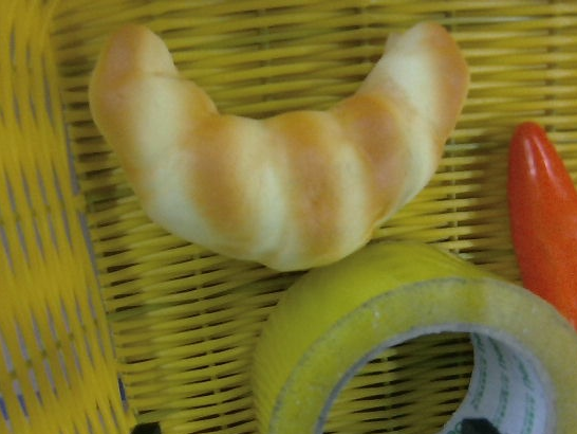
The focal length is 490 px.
Whether the tape @ x=394, y=293 is to the gripper's right. Answer yes or no.
Yes.

The croissant @ x=286, y=191 within 3.9 cm of the fingers' ends? Answer yes or no.
No.

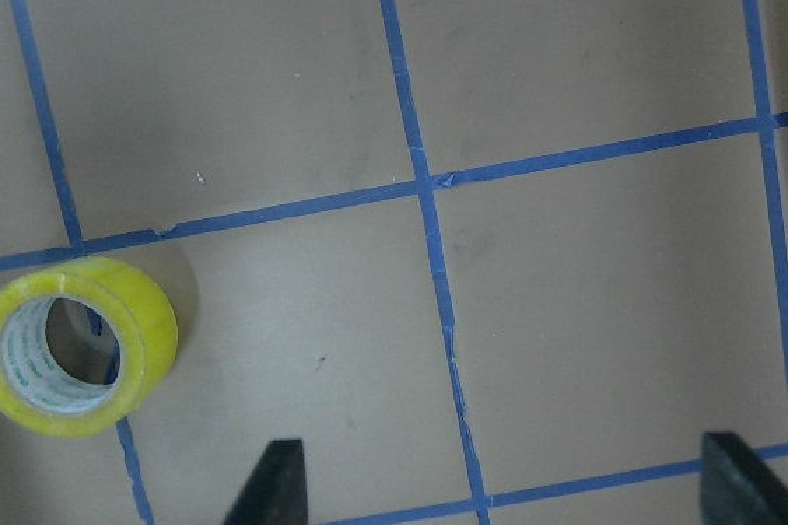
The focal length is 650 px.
Whether the tape @ x=53, y=403 is to the gripper's right. Answer yes or no.
No.

